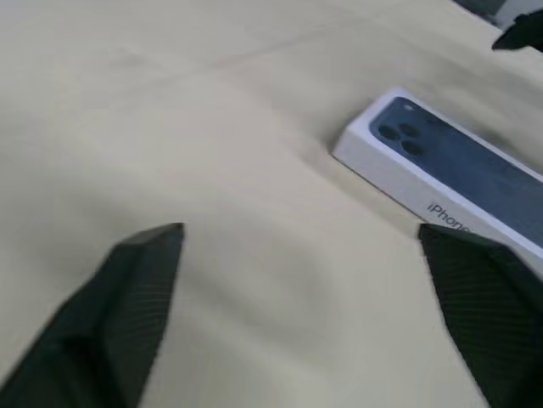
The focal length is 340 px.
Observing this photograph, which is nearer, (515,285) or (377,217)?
(515,285)

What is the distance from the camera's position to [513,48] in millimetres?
270

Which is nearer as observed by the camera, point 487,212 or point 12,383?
point 12,383

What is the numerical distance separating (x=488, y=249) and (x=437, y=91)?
0.34 metres

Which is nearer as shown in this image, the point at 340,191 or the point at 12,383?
the point at 12,383

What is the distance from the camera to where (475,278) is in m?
0.07

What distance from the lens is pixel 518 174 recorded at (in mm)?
246

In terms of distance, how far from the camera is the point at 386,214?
22.4cm

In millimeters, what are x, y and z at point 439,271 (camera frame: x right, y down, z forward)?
(45, 18, 89)

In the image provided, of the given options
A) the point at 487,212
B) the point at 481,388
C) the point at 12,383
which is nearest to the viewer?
the point at 12,383

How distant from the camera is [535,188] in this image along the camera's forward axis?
24.0cm

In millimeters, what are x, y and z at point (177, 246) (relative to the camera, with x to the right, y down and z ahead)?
(-27, 12, 96)

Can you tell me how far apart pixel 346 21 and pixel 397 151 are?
0.27 m

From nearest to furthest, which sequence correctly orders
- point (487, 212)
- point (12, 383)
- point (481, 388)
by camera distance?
point (12, 383) < point (481, 388) < point (487, 212)

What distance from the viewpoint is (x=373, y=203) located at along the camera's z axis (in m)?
0.23

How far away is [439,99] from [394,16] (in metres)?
0.20

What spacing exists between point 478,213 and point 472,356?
16.1 cm

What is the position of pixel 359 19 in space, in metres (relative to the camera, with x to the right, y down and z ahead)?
(0.114, -0.243, 0.429)

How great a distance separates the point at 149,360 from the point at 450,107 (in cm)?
36.7

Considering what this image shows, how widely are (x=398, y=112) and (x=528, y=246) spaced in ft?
0.41

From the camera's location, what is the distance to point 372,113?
24.2 centimetres

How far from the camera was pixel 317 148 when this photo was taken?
0.808 feet

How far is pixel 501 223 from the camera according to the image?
207mm
